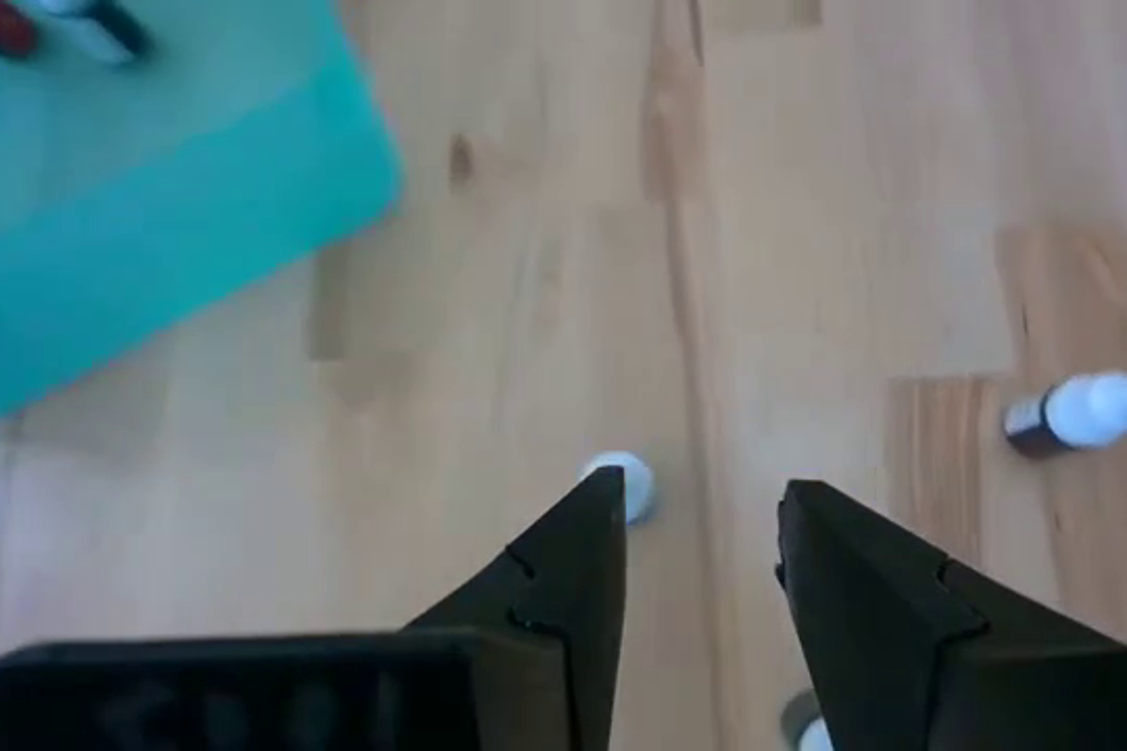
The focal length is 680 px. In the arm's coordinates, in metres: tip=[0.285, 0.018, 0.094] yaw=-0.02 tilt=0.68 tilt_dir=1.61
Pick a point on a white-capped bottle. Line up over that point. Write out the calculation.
White-capped bottle: pixel (1090, 409)
Where the gripper would land: (701, 549)
Error right in the picture ≈ 0.095 m
Error up in the picture ≈ 0.030 m
Picture right, in the arm's axes = (cos(yaw), sin(yaw)) = (cos(-0.02), sin(-0.02)) = (1.000, -0.020)
Picture up, in the arm's axes = (-sin(yaw), cos(yaw)) = (0.020, 1.000)
Move = error right × picture right + error up × picture up = 0.095 × (1.000, -0.020) + 0.030 × (0.020, 1.000) = (0.096, 0.028) m
Target = tip + move = (0.285, 0.018) + (0.096, 0.028) = (0.381, 0.046) m
Length of the move = √(0.096² + 0.028²) = 0.100 m
Already lined up (within 0.02 m)? 0.100 ≥ 0.02, so no
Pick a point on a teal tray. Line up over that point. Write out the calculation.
Teal tray: pixel (176, 170)
Where the gripper would land: (701, 549)
Error right in the picture ≈ -0.125 m
Error up in the picture ≈ 0.083 m
Picture right, in the arm's axes = (cos(yaw), sin(yaw)) = (cos(-0.02), sin(-0.02)) = (1.000, -0.020)
Picture up, in the arm's axes = (-sin(yaw), cos(yaw)) = (0.020, 1.000)
Move = error right × picture right + error up × picture up = -0.125 × (1.000, -0.020) + 0.083 × (0.020, 1.000) = (-0.123, 0.086) m
Target = tip + move = (0.285, 0.018) + (-0.123, 0.086) = (0.162, 0.104) m
Length of the move = √((-0.123)² + 0.086²) = 0.150 m
Already lined up (within 0.02 m)? 0.150 ≥ 0.02, so no
